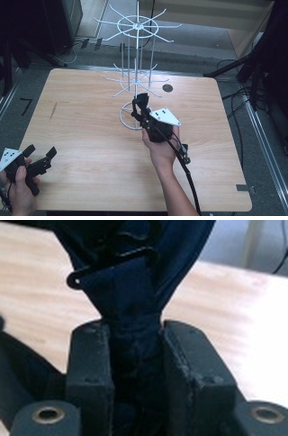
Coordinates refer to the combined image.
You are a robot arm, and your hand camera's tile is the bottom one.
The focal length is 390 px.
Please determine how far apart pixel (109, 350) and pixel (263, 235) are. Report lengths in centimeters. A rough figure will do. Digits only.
151
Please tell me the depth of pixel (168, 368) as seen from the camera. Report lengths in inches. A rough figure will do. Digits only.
4
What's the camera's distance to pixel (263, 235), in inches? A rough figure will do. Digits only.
59
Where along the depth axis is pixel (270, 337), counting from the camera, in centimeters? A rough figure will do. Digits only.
34
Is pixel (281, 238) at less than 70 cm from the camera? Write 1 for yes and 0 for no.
0
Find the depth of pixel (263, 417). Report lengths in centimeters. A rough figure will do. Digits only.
7
